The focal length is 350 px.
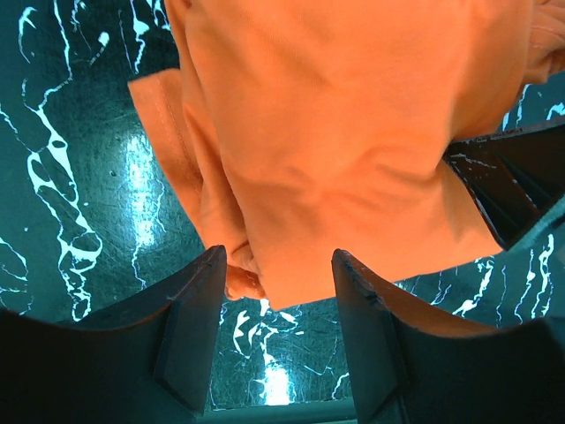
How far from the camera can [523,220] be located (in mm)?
161

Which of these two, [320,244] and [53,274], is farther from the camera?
[53,274]

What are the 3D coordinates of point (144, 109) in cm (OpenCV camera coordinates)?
(-8.1, -6.2, 19.8)

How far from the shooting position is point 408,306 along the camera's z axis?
8.7cm

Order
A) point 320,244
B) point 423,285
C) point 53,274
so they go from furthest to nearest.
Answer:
point 423,285 > point 53,274 > point 320,244

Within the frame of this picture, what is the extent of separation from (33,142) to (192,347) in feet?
0.57

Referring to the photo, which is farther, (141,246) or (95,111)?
(141,246)

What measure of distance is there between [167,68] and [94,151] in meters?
0.07

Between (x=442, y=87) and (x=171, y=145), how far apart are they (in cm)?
15.0

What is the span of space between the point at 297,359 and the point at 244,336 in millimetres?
47

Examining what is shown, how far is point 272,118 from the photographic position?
164 millimetres

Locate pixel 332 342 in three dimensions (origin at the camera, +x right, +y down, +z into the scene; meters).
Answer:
(0.037, 0.097, 0.262)

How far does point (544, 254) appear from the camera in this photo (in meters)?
0.27

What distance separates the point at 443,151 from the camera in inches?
6.60

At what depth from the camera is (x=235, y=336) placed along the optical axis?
24.9cm

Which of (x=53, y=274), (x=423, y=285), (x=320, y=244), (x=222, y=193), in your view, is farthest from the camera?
(x=423, y=285)

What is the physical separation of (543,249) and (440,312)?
0.814ft

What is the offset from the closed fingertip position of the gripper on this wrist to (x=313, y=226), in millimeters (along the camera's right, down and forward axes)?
(16, -14, 18)

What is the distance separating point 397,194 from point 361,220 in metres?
0.02

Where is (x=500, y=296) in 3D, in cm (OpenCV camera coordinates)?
(17.4, 6.5, 27.4)

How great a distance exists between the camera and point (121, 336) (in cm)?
5.7

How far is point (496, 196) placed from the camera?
17.6cm

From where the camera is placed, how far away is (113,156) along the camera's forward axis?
0.21 meters

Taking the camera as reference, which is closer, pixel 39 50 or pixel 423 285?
pixel 39 50

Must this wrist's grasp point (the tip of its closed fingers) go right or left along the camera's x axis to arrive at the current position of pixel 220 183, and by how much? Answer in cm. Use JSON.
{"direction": "left", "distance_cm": 3.4}

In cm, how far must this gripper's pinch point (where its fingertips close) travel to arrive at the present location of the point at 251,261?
5.1

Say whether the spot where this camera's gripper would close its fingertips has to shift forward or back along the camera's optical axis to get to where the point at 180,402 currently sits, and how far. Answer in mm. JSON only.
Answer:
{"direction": "back", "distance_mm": 60}
